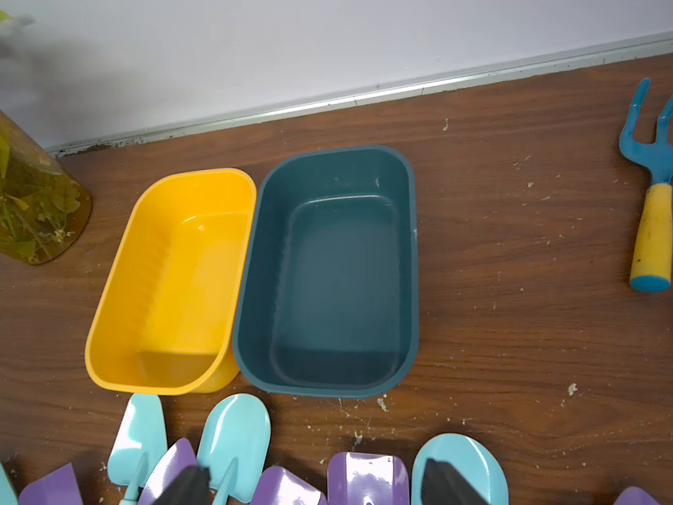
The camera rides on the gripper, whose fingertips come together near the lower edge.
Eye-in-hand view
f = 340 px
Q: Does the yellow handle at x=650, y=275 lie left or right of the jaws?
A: right
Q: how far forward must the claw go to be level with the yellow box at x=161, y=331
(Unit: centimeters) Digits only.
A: 29.0
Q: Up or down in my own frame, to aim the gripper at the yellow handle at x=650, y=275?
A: down
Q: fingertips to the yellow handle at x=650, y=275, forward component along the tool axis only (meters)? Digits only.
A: 0.204
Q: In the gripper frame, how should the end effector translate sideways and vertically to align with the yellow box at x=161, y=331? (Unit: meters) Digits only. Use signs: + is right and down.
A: [-0.182, 0.140]
